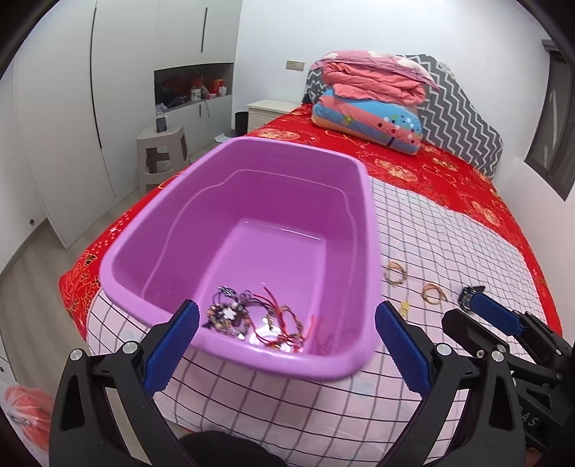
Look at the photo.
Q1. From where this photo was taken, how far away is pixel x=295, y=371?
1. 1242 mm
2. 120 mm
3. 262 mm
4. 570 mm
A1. 2

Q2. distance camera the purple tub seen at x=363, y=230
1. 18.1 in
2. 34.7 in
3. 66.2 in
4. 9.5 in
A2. 4

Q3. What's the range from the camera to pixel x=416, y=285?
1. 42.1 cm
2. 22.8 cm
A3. 1

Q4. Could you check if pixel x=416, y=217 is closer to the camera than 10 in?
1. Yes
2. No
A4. 2

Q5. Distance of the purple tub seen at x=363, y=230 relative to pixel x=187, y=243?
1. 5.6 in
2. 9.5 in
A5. 2

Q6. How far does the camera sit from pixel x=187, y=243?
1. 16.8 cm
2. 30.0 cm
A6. 2

